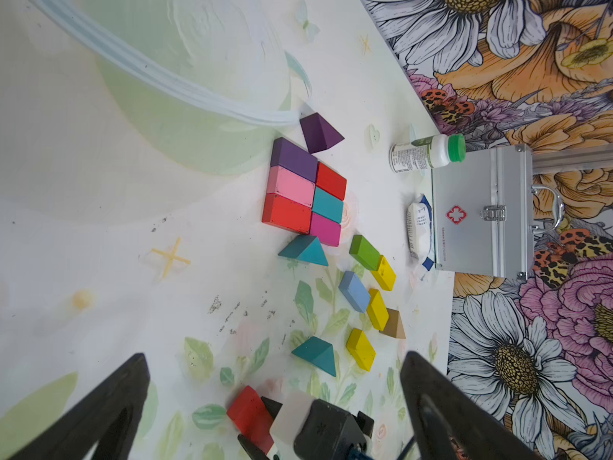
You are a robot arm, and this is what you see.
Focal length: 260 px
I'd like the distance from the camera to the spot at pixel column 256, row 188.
26.6 centimetres

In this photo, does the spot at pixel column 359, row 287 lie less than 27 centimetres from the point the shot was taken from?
nope

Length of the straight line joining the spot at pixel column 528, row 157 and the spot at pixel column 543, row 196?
29.3 centimetres

